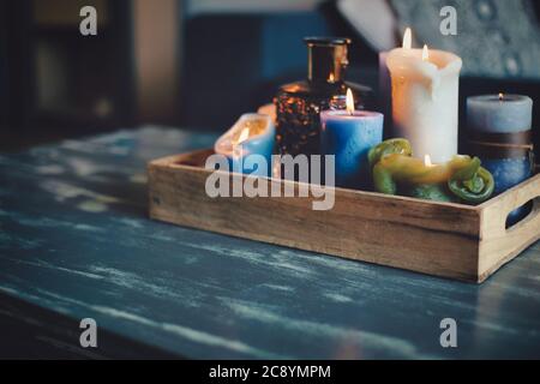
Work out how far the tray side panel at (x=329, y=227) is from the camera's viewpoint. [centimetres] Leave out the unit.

111.7

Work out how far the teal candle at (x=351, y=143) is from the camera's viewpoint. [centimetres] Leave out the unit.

114.5

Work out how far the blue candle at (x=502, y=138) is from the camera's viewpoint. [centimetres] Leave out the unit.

114.1

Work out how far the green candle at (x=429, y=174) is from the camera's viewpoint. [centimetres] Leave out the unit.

109.4

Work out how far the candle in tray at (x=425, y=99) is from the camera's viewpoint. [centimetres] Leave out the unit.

113.9

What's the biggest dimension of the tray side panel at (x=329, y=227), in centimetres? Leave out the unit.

33.4

